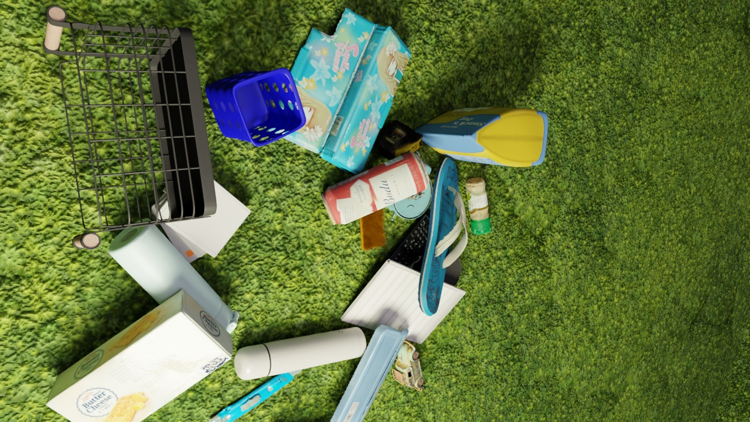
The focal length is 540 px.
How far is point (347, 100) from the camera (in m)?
0.800
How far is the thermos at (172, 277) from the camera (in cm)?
74.3
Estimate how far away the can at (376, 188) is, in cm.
86.7
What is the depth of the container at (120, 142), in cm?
60.4
